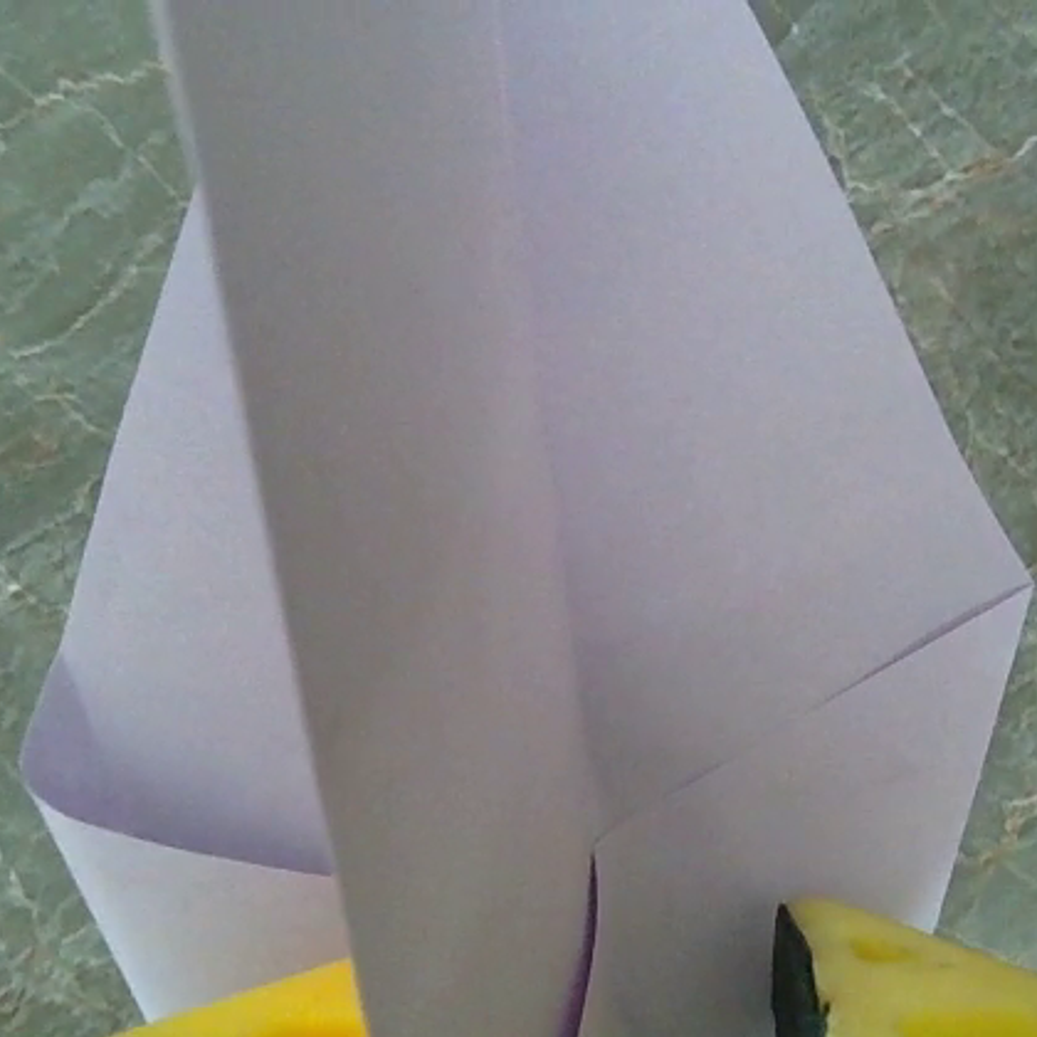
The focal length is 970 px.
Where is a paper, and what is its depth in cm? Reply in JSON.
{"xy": [606, 554], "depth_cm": 9.4}
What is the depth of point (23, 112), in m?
0.095
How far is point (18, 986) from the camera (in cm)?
9.3
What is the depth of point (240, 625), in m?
0.094
